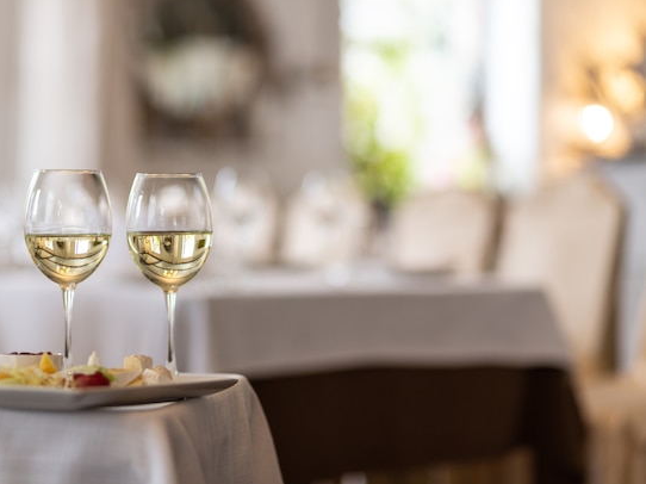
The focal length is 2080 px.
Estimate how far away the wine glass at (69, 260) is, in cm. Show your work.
Endpoints: (67, 169), (67, 366)
Physical size ~ 18.2 cm
Size in the image = 366 - 169 = 197 px
Distance = focal length * physical size / size in the image = 2080 * 18.2 / 197 = 192.2 cm
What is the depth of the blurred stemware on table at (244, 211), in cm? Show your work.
Endpoints: (244, 167), (244, 266)
Physical size ~ 24.1 cm
Size in the image = 266 - 167 = 99 px
Distance = focal length * physical size / size in the image = 2080 * 24.1 / 99 = 506.3 cm
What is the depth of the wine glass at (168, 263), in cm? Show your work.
Endpoints: (172, 173), (172, 375)
Physical size ~ 18.7 cm
Size in the image = 375 - 173 = 202 px
Distance = focal length * physical size / size in the image = 2080 * 18.7 / 202 = 192.6 cm
